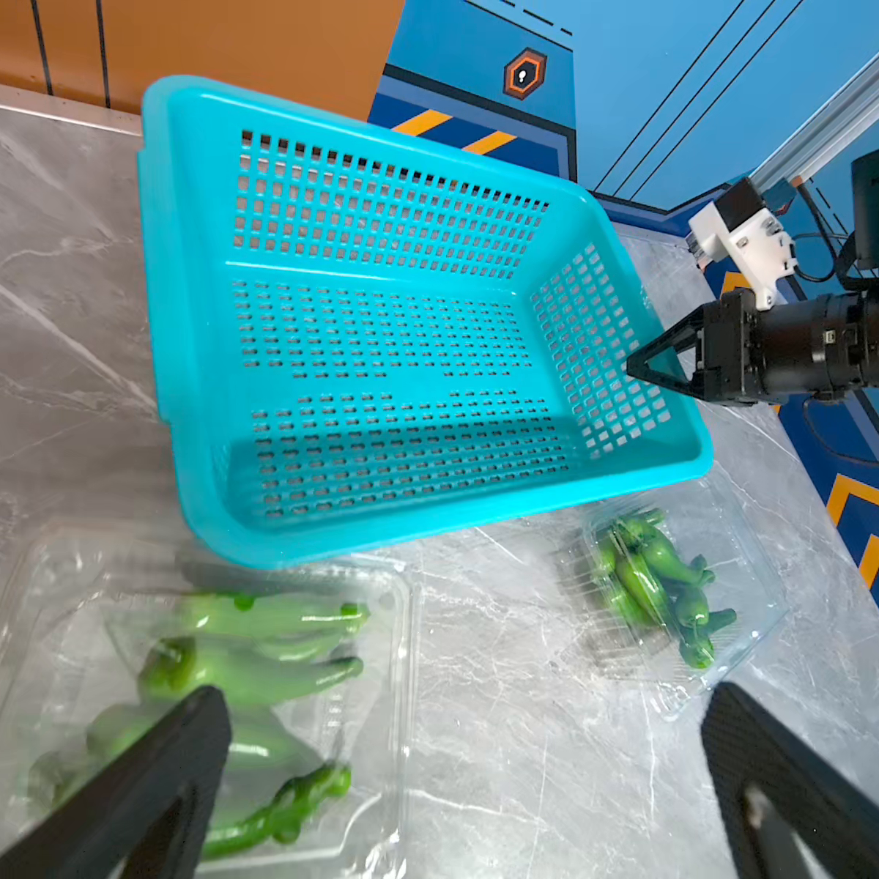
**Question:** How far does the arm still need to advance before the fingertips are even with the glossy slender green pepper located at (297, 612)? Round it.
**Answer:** About 0.15 m.

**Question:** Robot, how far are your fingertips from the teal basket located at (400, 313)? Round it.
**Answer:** About 0.35 m.

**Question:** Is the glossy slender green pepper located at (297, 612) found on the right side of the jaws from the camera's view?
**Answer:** No.

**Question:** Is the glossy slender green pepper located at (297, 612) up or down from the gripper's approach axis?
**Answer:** Down.

